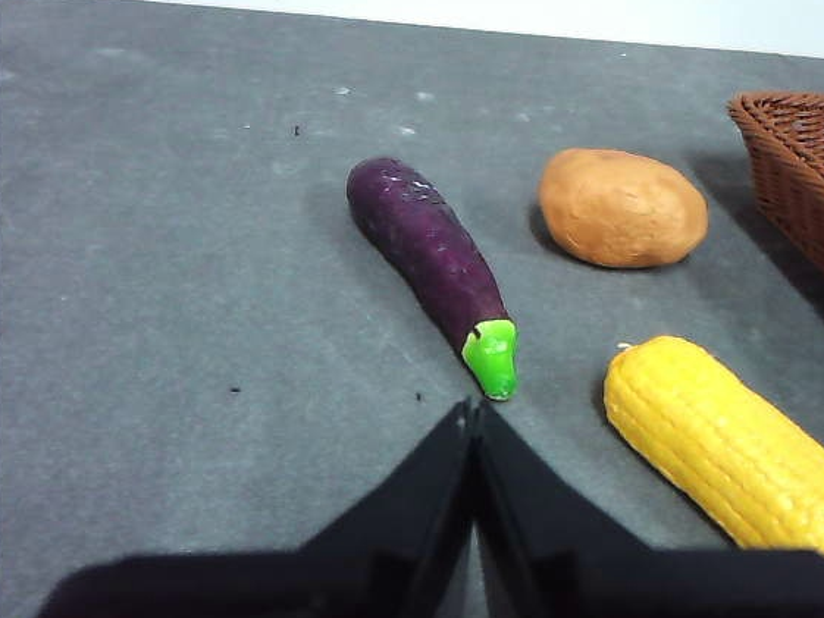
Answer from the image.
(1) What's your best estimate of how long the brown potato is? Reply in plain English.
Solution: My estimate is 8.7 centimetres.
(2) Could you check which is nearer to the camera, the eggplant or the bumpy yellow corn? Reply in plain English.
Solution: Closer: the bumpy yellow corn
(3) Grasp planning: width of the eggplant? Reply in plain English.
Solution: Probably around 3.6 centimetres.
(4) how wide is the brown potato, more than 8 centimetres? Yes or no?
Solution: No
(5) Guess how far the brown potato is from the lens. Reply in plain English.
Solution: Depth: 33.8 centimetres.
